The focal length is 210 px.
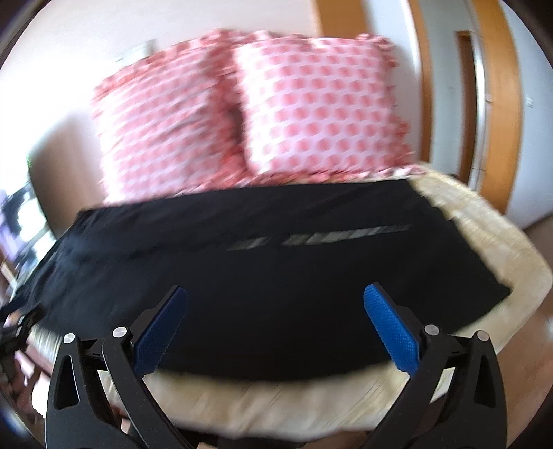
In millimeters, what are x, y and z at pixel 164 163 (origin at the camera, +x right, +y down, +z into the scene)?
(-285, -157, 476)

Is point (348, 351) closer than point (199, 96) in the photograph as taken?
Yes

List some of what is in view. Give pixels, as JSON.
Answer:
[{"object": "pants", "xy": [483, 294]}]

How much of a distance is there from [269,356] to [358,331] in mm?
83

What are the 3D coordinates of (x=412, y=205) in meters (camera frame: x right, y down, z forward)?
(0.243, -0.034, 0.326)

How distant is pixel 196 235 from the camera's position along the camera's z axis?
325 millimetres

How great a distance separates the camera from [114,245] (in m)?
0.318

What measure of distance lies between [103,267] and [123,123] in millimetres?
421

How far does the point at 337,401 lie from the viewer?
0.117 m

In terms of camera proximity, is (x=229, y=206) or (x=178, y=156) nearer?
(x=229, y=206)

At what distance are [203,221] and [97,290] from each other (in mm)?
222

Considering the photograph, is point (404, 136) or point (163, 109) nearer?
point (163, 109)

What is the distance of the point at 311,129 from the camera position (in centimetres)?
42.9

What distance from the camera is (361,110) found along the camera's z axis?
1.333ft

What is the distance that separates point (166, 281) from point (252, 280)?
0.116 meters

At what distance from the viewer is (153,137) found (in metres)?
0.455

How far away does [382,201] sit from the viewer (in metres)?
0.346

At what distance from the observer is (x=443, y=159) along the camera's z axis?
6.596ft
